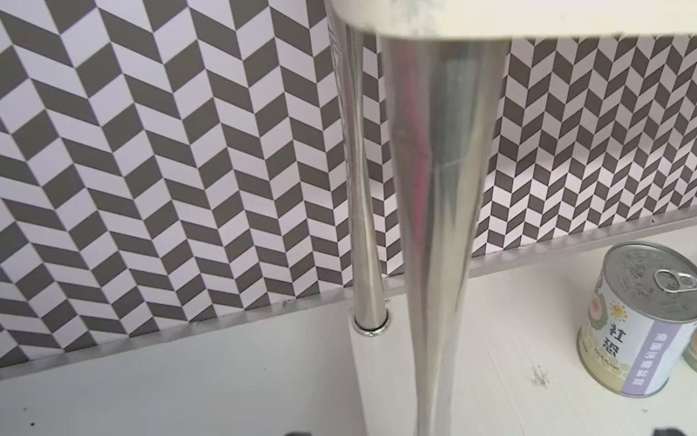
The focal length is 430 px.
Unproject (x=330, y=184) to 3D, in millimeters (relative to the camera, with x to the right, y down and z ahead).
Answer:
(-12, -28, 415)

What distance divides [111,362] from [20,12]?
26.5cm

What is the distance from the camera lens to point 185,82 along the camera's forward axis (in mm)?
349

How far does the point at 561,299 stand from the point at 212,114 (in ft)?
1.05

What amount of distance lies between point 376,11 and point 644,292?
28.0 centimetres

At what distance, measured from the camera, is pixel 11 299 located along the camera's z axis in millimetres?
434

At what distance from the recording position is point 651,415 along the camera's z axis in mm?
268

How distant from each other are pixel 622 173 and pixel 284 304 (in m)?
0.42

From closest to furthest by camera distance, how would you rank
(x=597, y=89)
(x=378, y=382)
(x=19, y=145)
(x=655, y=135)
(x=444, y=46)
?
1. (x=444, y=46)
2. (x=378, y=382)
3. (x=19, y=145)
4. (x=597, y=89)
5. (x=655, y=135)

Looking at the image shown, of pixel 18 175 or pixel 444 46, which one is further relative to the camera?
pixel 18 175

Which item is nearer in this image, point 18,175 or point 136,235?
point 18,175

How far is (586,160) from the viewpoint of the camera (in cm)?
44.8

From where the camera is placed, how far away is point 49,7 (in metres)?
0.32

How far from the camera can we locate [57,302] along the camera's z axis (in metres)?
0.44

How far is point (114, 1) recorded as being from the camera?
317 millimetres

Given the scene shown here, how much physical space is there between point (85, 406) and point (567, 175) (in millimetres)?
495

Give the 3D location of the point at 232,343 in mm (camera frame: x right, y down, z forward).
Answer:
(-98, 108, 439)

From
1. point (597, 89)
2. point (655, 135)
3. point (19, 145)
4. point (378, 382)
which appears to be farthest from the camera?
point (655, 135)

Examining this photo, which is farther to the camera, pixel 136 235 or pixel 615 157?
pixel 615 157

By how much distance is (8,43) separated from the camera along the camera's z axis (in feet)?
1.07

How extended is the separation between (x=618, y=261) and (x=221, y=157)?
320 millimetres

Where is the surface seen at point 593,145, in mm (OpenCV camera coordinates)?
(281, -78, 439)

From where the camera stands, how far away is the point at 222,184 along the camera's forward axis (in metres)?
0.40
